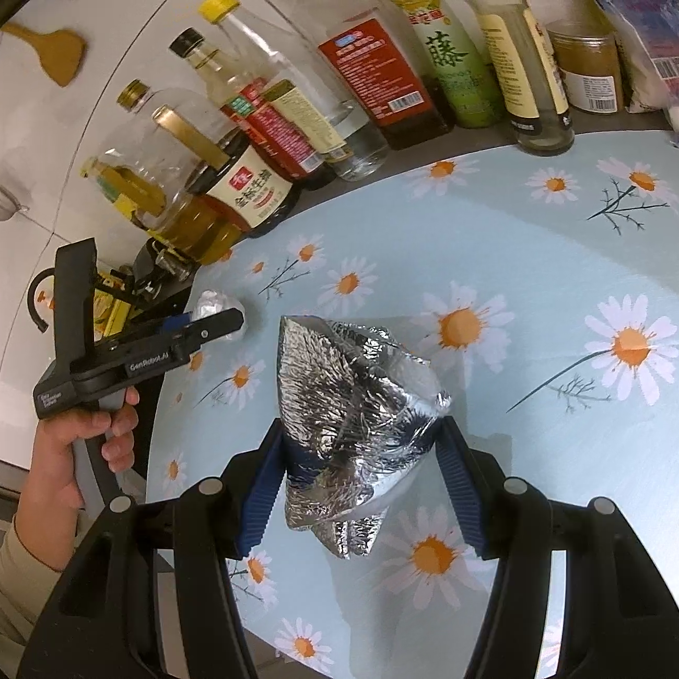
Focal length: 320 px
Input: Does the silver foil bag at pixel [362, 404] measure less than 8 centimetres from side to side? Reply YES or NO.
Output: YES.
